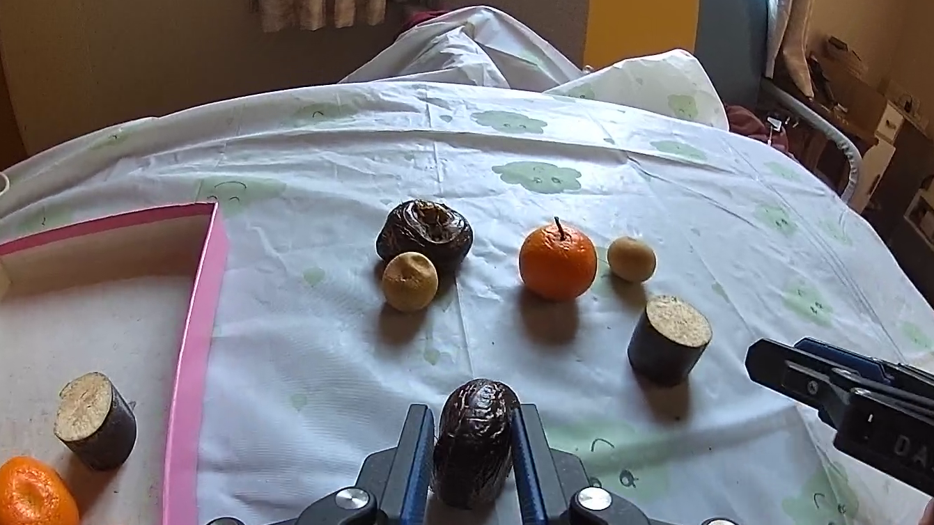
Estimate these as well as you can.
- Which way along the image's horizontal axis does the pink-rimmed tray located at (118, 296) need to go to meet the small brown fruit located at (409, 283)? Reply with left or right.
- Right
- Does the width of the small brown fruit located at (409, 283) fall short of 5 cm? Reply YES or NO.
- YES
